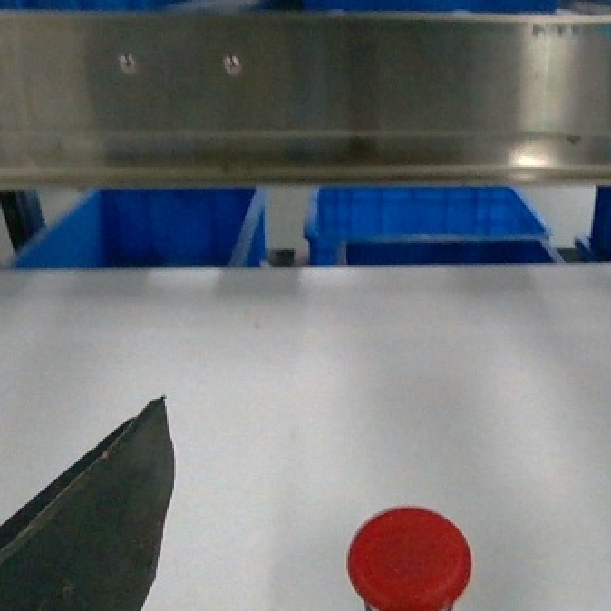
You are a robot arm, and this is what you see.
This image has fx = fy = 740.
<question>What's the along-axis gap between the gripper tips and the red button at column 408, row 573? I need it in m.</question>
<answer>Something like 0.072 m.</answer>
